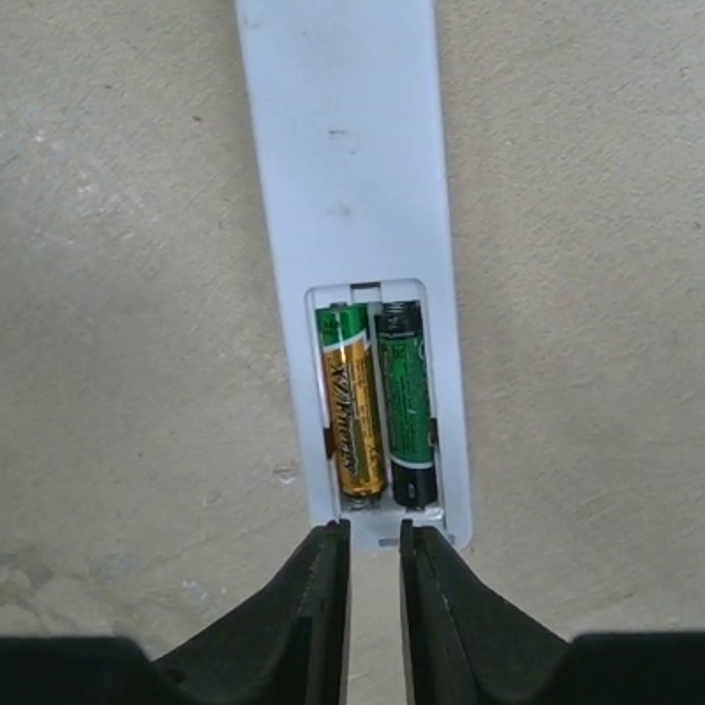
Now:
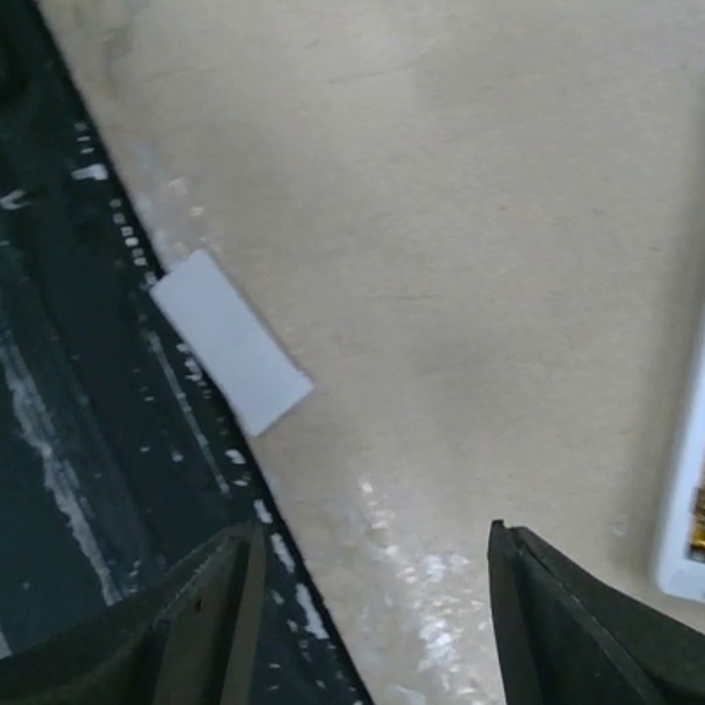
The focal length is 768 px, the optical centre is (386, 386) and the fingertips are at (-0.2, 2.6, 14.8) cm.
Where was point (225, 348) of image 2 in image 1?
out of view
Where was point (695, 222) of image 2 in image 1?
[238, 66]
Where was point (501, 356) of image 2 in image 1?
[69, 316]
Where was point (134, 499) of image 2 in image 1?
out of view
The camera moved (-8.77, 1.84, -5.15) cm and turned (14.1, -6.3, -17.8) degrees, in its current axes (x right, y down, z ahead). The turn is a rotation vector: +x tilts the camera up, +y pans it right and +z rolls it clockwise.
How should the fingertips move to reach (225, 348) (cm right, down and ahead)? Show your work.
Same point in image 1: out of view, so can't triangulate
Depth: about 25.4 cm
Right of the camera = (x - centre x) * depth / focal length = (225 - 386) * 25.4 / 768 = -5.3 cm
Down from the camera = (y - centre y) * depth / focal length = (348 - 386) * 25.4 / 768 = -1.3 cm
From the fingertips = (right, down, depth) - fingertips = (-5.3, -1.3, 25.4) - (-0.2, 2.6, 14.8) = (-5.1, -3.9, 10.6) cm
If I closed now, would that point be between the fingertips? no
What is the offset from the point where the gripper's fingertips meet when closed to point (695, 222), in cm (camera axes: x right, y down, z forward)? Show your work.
Same point in image 1: (238, 66)
Lens distortion: small
With the camera's turn undone = (238, 66) rotated by (-14.1, 6.3, 17.8) degrees = (399, 256)
Parallax in x = 399 - 695 = -296 px
Pixels from centre = 399 - 386 = 13 px
Depth = (focal length * move right - pixels from centre * move ahead) / parallax = (768 * (-8.77) - 13 * (-5.15)) / (-296) = (-6735.36 - (-66.95)) / (-296) = -6668.41 / (-296) = 22.5 cm
Right of the camera = (x - centre x) * depth / focal length = (695 - 386) * 22.5 / 768 = 9.1 cm
Down from the camera = (y - centre y) * depth / focal length = (222 - 386) * 22.5 / 768 = -4.8 cm
From the fingertips = (right, down, depth) - fingertips = (9.1, -4.8, 22.5) - (-0.2, 2.6, 14.8) = (9.3, -7.4, 7.7) cm
If I closed now, would that point be between the fingertips? no
